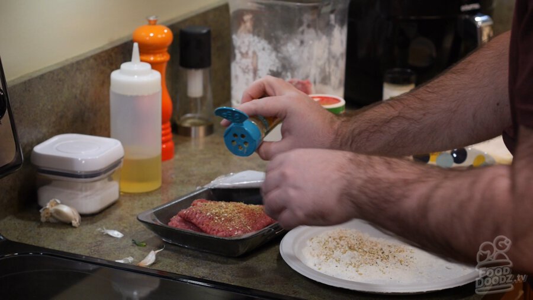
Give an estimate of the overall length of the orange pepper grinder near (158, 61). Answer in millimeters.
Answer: 214
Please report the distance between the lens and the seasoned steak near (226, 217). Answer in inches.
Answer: 55.5
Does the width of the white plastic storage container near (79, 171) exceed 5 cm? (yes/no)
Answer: yes
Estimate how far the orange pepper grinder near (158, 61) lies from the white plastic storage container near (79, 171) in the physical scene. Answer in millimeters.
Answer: 287
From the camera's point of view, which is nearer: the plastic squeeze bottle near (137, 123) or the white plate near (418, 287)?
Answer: white plate
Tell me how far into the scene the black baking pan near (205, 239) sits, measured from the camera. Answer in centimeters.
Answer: 137.3
